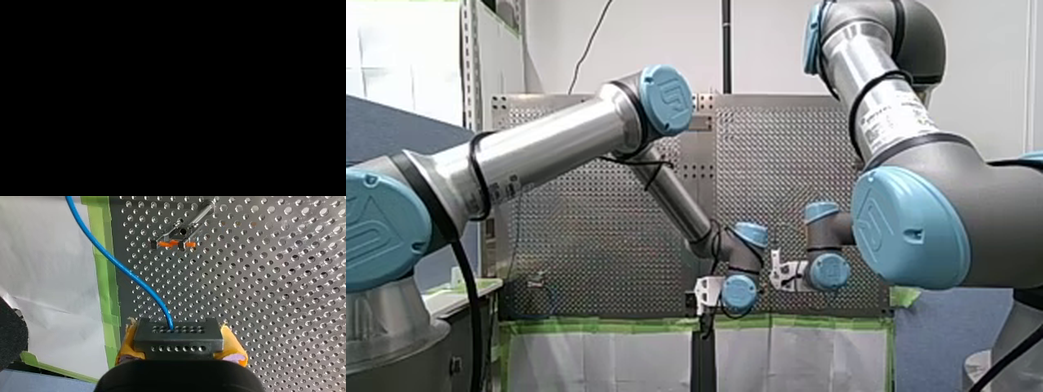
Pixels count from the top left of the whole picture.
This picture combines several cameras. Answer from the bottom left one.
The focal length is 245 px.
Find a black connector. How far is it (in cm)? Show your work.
Position in the image: (178, 335)
Edge pixels: (134, 338), (222, 338)
Span in pixels = 222 - 134 = 88 px
Physical span ≈ 4.1 cm
Distance = focal length × physical span / span in pixels = 245 × 4.1 / 88 = 11.4 cm
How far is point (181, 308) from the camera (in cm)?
43.2
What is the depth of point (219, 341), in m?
0.112
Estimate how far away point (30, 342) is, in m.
0.669
